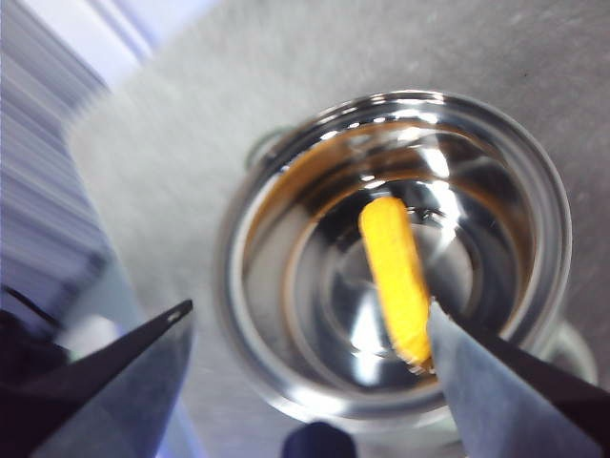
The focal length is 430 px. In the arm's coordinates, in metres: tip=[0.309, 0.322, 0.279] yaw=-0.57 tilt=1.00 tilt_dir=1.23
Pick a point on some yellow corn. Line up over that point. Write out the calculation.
Yellow corn: pixel (396, 278)
Spot straight below the gripper: (418, 436)
Error right in the picture ≈ 0.005 m (measured in the arm's xy plane; from this camera angle, the point appears left of the landing spot)
Error up in the picture ≈ 0.097 m
Picture right, in the arm's axes = (cos(yaw), sin(yaw)) = (cos(-0.57), sin(-0.57)) = (0.842, -0.540)
Picture up, in the arm's axes = (-sin(yaw), cos(yaw)) = (0.540, 0.842)
Move = error right × picture right + error up × picture up = 0.005 × (0.842, -0.540) + 0.097 × (0.540, 0.842) = (0.057, 0.079) m
Goal = tip + move = (0.309, 0.322) + (0.057, 0.079) = (0.366, 0.401) m
Length of the move = √(0.057² + 0.079²) = 0.097 m
Lined up already (within 0.02 m)? 0.097 ≥ 0.02, so no
